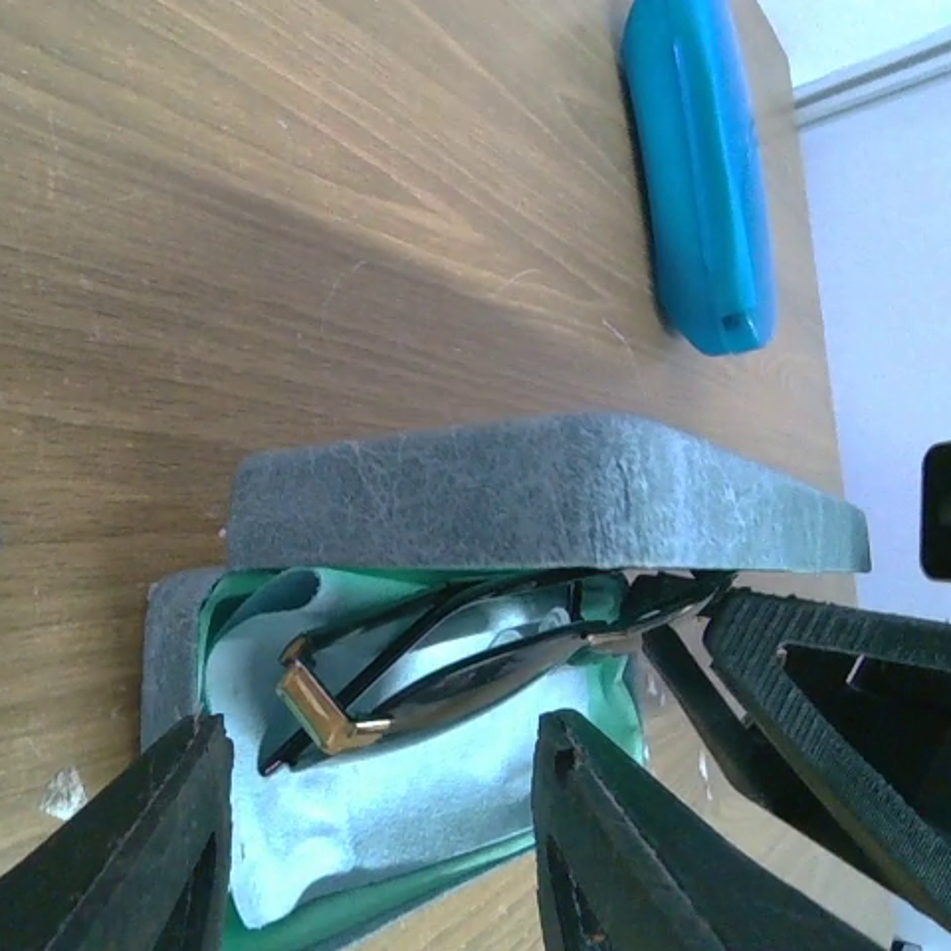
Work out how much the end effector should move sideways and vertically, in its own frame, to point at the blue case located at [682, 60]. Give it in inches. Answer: right by 4.8, up by 3.6
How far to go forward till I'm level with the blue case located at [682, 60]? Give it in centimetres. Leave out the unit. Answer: 28.0
